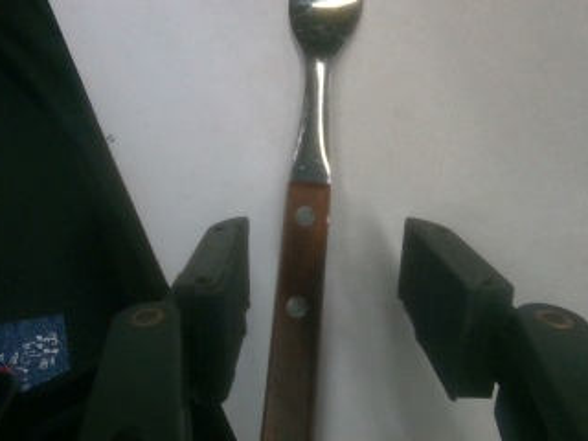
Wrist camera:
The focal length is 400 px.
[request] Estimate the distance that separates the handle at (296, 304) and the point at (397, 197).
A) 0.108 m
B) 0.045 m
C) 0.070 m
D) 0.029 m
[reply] B
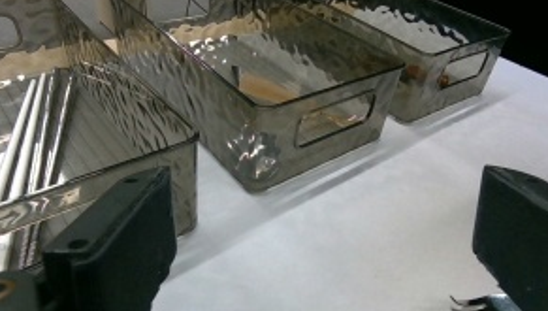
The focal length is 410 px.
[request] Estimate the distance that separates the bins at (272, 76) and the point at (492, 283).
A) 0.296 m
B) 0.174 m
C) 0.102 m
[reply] A
